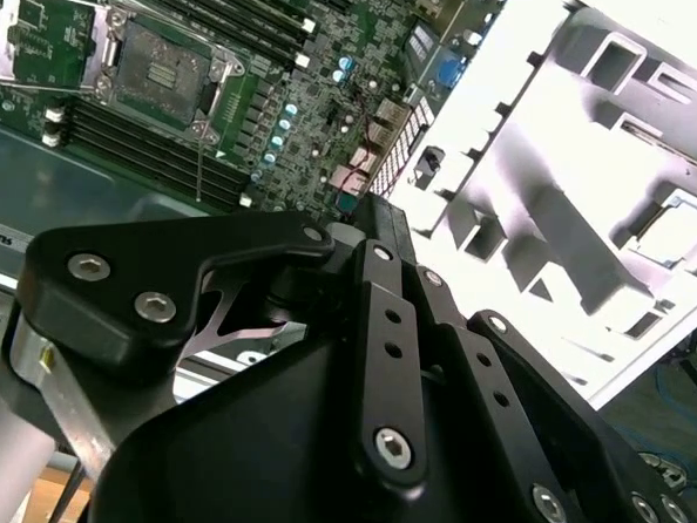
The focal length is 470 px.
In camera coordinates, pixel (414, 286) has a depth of 12.4 cm.
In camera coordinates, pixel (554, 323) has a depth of 46.2 cm.
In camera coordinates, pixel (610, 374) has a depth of 49.8 cm.
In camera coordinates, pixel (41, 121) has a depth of 34.4 cm.
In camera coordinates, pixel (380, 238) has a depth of 13.7 cm.
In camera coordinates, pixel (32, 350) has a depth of 7.7 cm.
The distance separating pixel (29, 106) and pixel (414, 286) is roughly 35.5 cm.
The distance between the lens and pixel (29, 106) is 33.8 cm.
